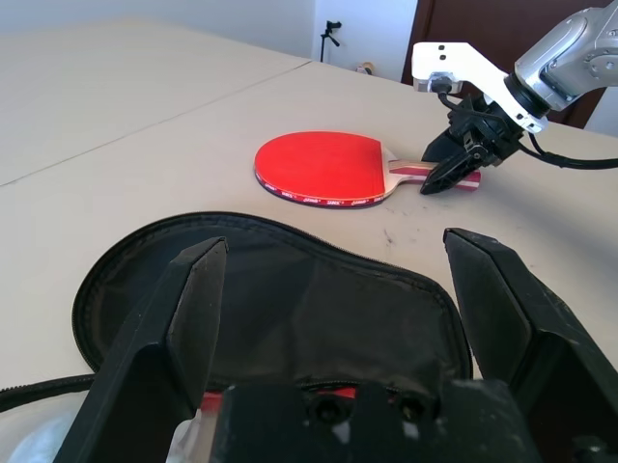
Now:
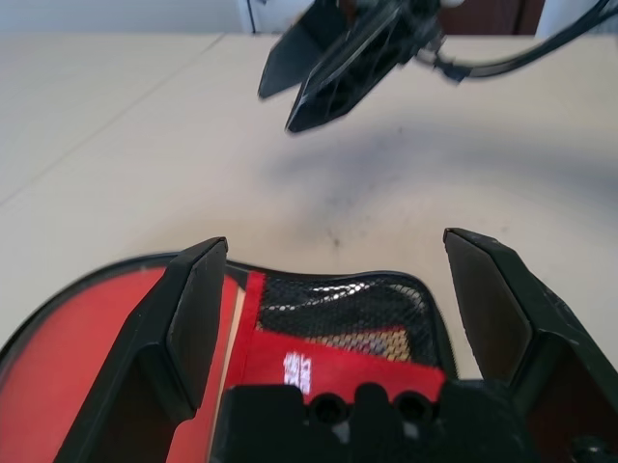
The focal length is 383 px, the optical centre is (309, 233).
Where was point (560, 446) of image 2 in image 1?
on the gripper
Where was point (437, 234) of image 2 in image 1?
hidden
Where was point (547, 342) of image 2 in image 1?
on the gripper
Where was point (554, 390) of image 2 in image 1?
on the gripper
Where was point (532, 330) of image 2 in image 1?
on the gripper
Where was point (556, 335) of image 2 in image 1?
on the gripper
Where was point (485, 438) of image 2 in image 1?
on the gripper
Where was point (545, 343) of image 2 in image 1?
on the gripper
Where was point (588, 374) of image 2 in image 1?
on the gripper
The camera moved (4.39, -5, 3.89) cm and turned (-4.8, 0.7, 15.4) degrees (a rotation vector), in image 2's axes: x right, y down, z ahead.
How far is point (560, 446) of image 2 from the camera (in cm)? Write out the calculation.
Match in image 1: it moves with the camera, so can't triangulate
Depth: about 7.3 cm
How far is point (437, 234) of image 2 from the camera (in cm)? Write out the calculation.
Match in image 1: hidden, so can't triangulate
Depth: about 31.8 cm
